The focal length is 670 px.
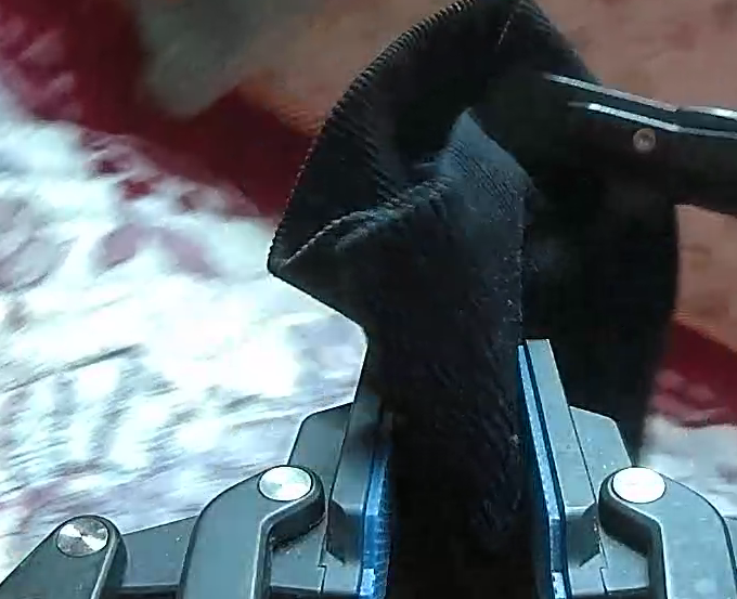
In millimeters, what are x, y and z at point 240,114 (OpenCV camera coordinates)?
(-94, -129, 458)

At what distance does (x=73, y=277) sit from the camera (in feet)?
1.043

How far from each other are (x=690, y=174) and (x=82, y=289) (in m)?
0.293

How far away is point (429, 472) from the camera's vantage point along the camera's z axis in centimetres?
10.4

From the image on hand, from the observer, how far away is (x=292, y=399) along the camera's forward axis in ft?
1.021

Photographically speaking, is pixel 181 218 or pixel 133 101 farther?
pixel 133 101

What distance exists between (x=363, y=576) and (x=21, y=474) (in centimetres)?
21.1

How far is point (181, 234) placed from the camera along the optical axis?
1.238 ft

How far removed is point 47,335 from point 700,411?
0.440 meters

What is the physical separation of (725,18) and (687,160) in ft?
1.591

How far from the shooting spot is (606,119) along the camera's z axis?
111mm

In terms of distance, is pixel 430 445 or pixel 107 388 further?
pixel 107 388

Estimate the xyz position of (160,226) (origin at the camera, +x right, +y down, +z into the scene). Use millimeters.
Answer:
(-121, -39, 375)

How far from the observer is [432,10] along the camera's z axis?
18.18 inches

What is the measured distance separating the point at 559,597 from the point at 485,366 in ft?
0.130

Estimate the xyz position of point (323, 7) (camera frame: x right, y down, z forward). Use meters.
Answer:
(-0.037, -0.210, 0.452)

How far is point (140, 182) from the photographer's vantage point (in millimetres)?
401

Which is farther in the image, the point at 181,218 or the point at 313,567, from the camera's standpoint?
the point at 181,218

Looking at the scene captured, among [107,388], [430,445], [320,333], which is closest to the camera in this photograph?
[430,445]

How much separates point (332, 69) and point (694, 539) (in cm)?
44.5

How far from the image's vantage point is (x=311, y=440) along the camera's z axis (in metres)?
0.102

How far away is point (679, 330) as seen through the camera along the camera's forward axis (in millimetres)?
524

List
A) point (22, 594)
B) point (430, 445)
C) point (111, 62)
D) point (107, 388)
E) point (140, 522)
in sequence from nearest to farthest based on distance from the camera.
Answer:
point (22, 594), point (430, 445), point (140, 522), point (107, 388), point (111, 62)
